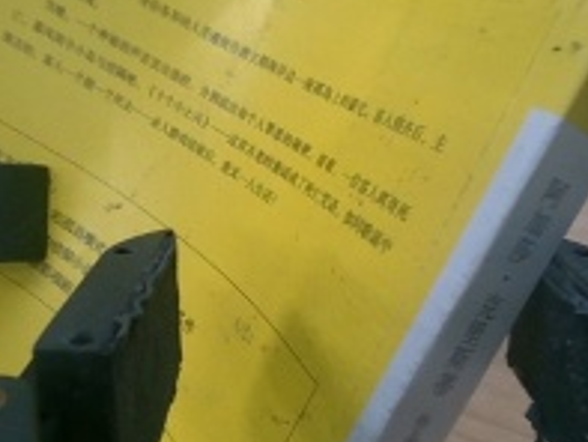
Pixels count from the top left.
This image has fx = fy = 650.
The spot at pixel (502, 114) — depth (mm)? about 100 millimetres
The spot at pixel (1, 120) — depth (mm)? about 174 millimetres
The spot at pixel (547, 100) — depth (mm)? about 95 millimetres
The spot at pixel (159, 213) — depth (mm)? about 147 millimetres
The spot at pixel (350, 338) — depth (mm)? about 111 millimetres
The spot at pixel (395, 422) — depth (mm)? about 103 millimetres
